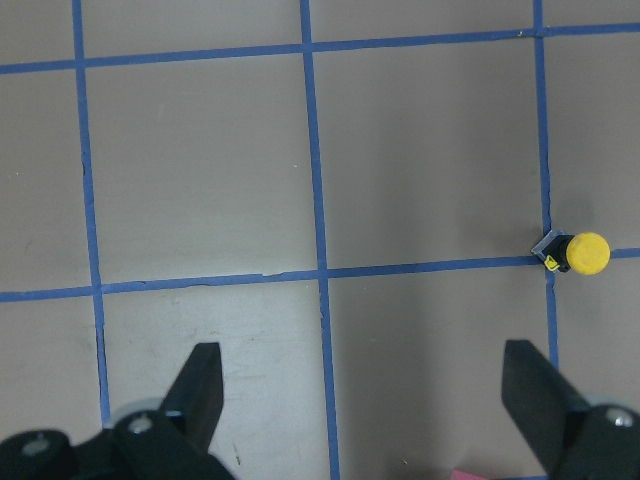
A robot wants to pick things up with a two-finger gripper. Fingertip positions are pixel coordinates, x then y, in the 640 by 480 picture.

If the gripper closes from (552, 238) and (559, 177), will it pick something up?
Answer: No

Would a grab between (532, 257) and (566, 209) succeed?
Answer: No

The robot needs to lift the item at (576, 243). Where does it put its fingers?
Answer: [[569, 282], [576, 221]]

